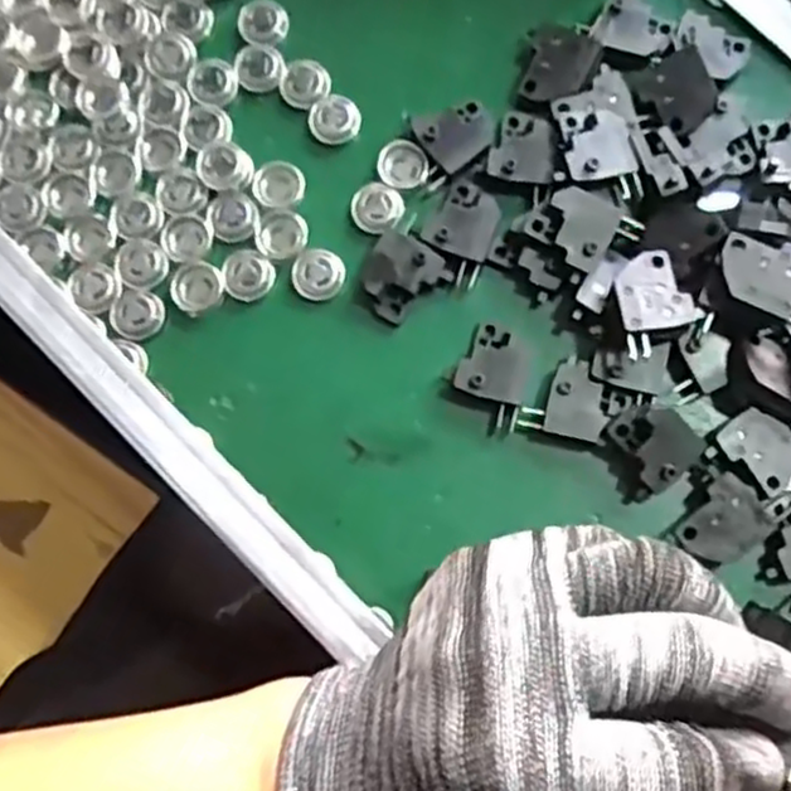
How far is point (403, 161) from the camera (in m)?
0.318
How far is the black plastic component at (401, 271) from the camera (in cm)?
31.0
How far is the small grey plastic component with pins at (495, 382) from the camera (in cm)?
30.4
